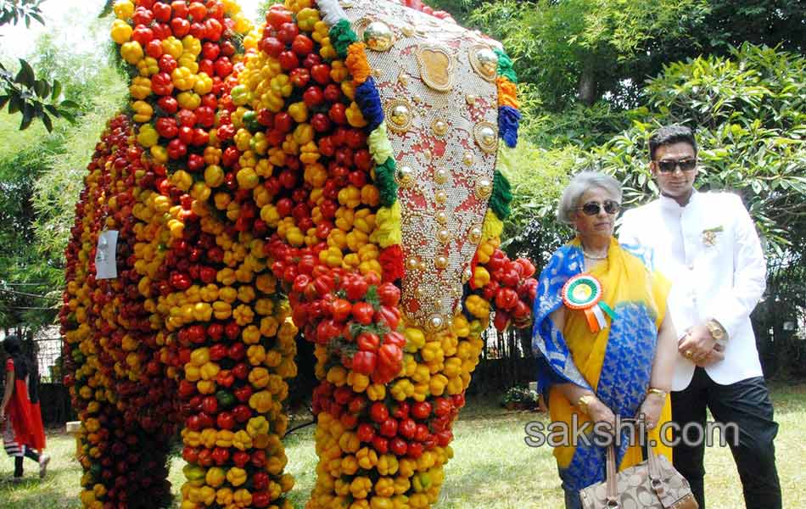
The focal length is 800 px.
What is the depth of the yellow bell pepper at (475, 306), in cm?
245.7
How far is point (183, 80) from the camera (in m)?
2.770
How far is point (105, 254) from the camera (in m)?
3.328
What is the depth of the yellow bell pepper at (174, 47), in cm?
279.5
